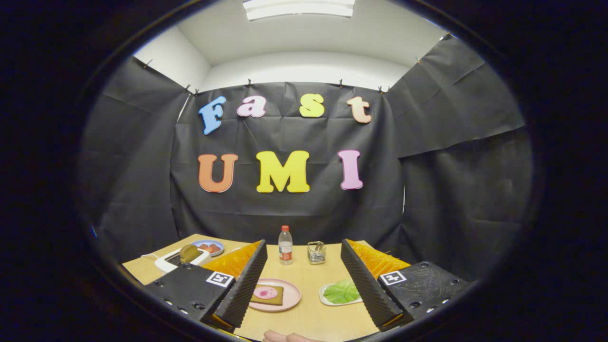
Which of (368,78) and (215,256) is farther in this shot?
(368,78)

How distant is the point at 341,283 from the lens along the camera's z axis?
0.42 m

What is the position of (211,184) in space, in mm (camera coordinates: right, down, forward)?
(-670, 83, 907)

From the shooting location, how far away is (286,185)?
1.02 meters

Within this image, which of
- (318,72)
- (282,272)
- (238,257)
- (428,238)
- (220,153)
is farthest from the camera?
(318,72)

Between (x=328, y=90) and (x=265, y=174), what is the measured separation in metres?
0.94

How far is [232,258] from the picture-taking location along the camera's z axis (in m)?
0.09

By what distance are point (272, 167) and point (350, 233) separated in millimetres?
786

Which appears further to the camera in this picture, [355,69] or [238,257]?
[355,69]

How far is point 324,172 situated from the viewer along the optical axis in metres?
1.05

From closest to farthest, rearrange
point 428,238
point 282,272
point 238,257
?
1. point 238,257
2. point 282,272
3. point 428,238

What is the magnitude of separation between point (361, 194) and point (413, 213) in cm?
43.2

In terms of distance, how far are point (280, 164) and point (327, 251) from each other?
27.46 inches

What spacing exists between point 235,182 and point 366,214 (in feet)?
3.19

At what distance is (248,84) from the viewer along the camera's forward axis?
1.03 meters

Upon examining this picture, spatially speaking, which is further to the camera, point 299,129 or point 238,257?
point 299,129

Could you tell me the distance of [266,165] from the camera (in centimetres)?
100.2

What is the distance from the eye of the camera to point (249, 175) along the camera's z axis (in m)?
0.98

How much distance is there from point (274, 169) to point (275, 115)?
46.6 cm

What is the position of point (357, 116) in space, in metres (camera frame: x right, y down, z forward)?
(0.389, -0.522, 1.079)

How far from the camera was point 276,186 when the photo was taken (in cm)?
100.5

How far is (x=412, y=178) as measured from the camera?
2.984 ft

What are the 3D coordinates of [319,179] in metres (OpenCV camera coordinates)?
(0.076, 0.045, 1.041)
